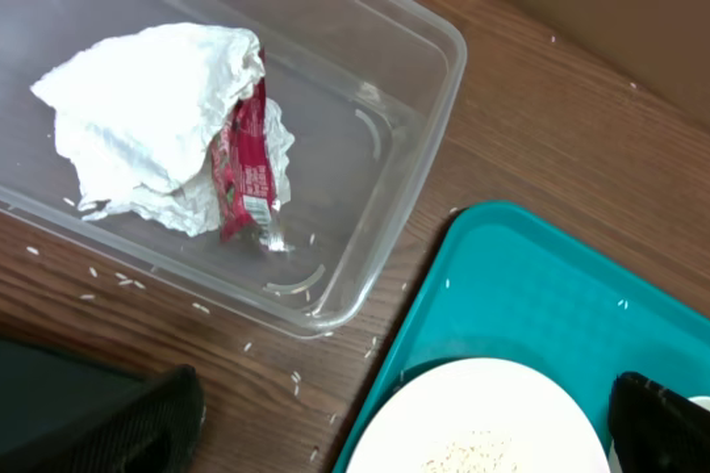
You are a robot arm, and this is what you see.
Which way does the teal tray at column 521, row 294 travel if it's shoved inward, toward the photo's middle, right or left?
left
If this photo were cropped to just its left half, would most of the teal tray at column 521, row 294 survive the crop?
no
